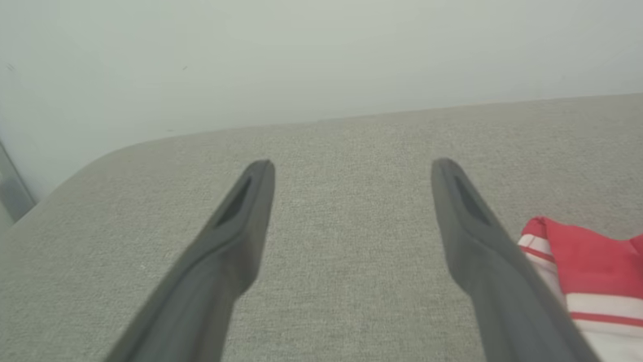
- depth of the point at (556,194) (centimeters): 30
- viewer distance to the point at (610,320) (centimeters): 19
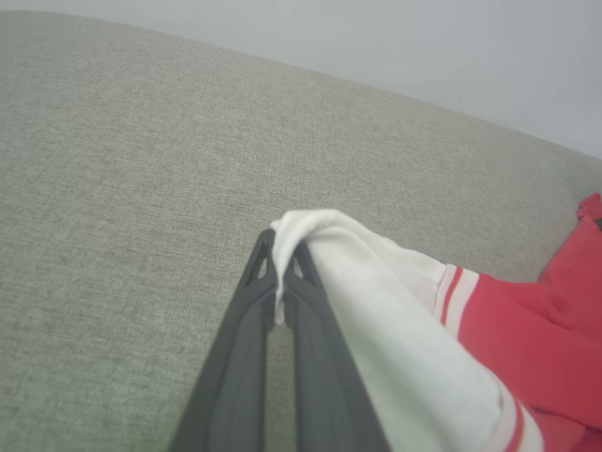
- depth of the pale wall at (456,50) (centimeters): 50
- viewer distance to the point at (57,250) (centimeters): 14
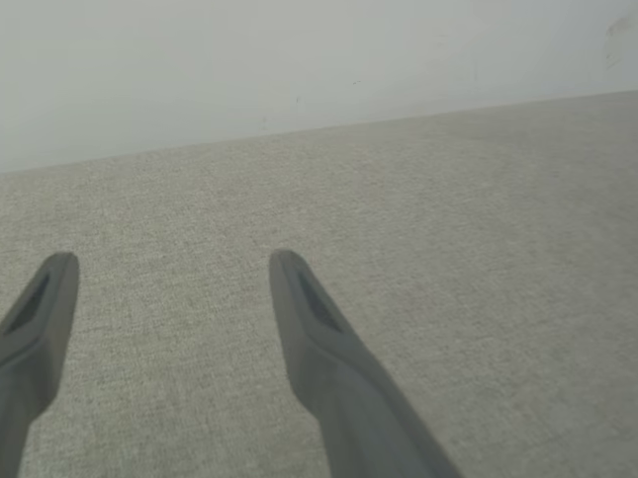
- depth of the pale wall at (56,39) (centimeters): 41
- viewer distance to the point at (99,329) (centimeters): 18
